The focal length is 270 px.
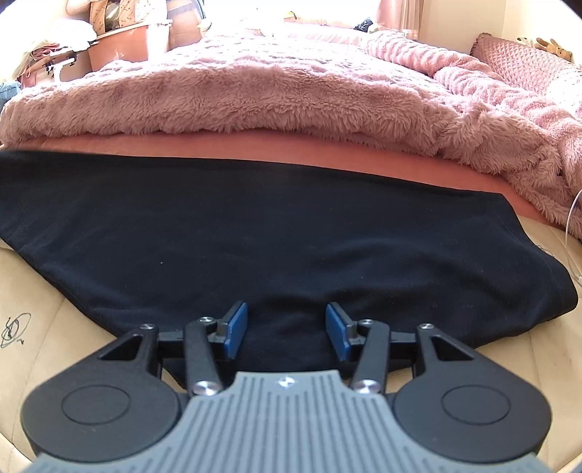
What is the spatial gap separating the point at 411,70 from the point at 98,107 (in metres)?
1.27

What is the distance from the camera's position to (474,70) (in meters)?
0.70

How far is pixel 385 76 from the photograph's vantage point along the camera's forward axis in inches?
13.63

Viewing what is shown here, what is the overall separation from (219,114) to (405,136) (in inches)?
9.91

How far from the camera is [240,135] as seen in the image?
32.8cm

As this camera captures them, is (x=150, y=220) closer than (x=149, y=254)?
No

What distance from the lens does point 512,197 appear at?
30.8 centimetres

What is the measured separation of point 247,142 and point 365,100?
164 mm

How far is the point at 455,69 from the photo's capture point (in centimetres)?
69.4

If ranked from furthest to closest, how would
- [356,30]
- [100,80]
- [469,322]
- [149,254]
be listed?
[356,30] > [100,80] > [149,254] > [469,322]

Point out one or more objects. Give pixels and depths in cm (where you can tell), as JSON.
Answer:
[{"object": "fuzzy pink blanket", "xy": [254, 94], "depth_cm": 31.1}, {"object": "black pants", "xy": [254, 236], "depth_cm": 18.6}, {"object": "cream cushion", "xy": [43, 291]}]

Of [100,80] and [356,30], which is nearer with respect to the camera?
[100,80]

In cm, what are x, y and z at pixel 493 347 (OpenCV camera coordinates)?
(15.5, 7.7, 14.9)

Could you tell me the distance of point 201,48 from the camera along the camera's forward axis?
1.07 metres

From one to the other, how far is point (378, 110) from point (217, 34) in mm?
1824

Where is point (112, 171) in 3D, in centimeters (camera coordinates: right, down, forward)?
(-20.6, -8.6, 25.9)

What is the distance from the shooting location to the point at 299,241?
185 millimetres

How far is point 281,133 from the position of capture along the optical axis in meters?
0.33
